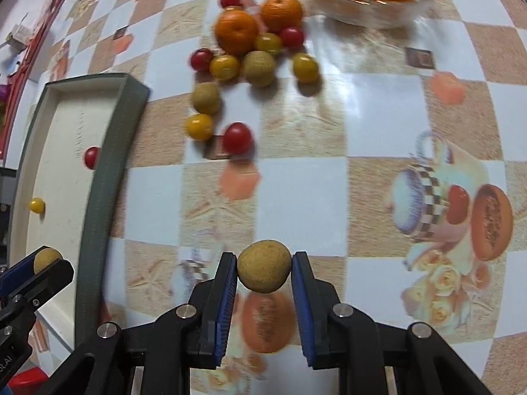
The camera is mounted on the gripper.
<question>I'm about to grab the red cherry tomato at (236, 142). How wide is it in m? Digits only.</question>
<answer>0.021</answer>
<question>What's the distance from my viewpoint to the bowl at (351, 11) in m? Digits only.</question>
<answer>0.147</answer>
